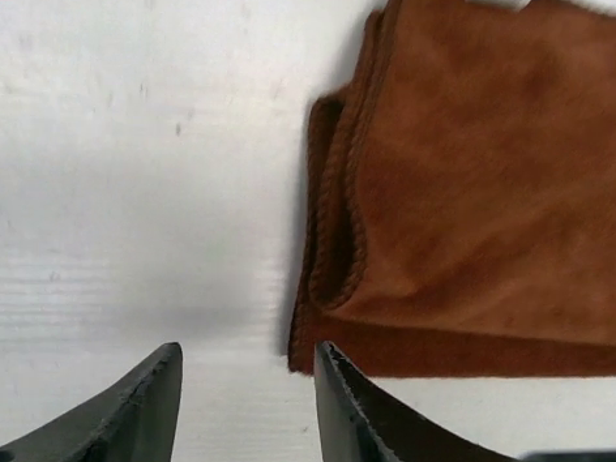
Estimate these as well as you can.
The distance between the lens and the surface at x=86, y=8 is 0.18 m.
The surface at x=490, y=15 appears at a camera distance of 0.21 m.
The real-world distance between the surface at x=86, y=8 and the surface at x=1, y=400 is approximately 0.15 m.
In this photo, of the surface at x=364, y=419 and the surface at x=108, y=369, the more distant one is the surface at x=108, y=369.
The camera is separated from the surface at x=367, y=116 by 0.20 m.
